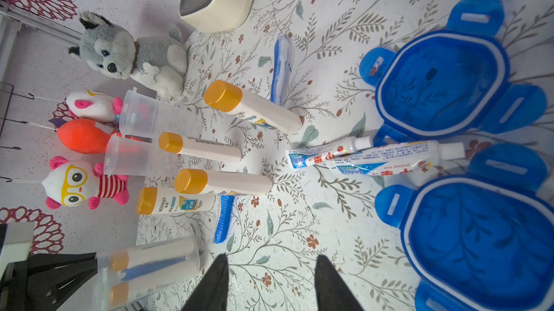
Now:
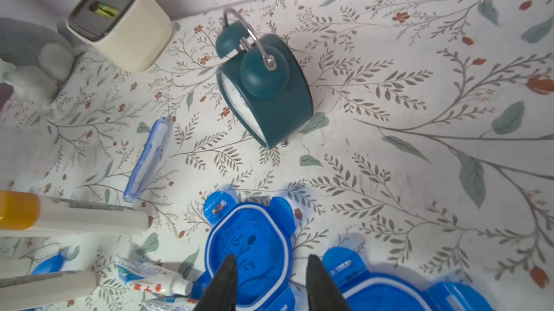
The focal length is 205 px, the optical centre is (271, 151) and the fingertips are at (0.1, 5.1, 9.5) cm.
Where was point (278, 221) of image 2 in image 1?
[469, 34]
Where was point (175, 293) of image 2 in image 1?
[359, 149]
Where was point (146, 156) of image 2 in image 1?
[279, 71]
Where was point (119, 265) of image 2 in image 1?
[291, 154]
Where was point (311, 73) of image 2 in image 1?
out of view
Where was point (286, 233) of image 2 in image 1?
[486, 37]
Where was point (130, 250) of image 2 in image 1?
[292, 147]
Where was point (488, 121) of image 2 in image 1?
out of view
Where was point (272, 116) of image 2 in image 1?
out of view
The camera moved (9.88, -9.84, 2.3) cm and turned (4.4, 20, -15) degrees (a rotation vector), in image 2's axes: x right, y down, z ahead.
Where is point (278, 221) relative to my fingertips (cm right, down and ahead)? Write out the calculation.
Same point in image 1: (469, 34)
Lens distortion: small, but non-square pixels can throw off triangulation
Depth by eye: about 19.0 cm
Right of the camera: about 0.7 cm
Down from the camera: about 6.1 cm
From the fingertips = (right, down, depth) - fingertips = (0.7, 6.1, 19.0) - (0.1, 5.1, 9.5) = (0.6, 1.0, 9.5) cm
Between the fingers? no
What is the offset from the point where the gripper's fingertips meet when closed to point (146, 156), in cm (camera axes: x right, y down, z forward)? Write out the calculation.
Same point in image 1: (279, 71)
Lens distortion: small
Corrected for the turn = (279, 71) rotated by (-4.4, -20, 15) degrees = (226, 82)
Disparity in x = 226 - 146 = 80 px
Pixels from centre = 226 - 271 = -45 px
Depth = (focal length * move right - pixels from centre * move ahead) / disparity = (205 * 9.88 - (-45) * 2.3) / 80 = (2025.4 - (-103.5)) / 80 = 2128.9 / 80 = 26.6 cm
Right of the camera = (x - centre x) * depth / focal length = (146 - 271) * 26.6 / 205 = -16.2 cm
Down from the camera = (y - centre y) * depth / focal length = (156 - 151) * 26.6 / 205 = 0.6 cm
From the fingertips = (right, down, depth) - fingertips = (-16.2, 0.6, 26.6) - (0.1, 5.1, 9.5) = (-16.3, -4.5, 17.1) cm
Between the fingers? no
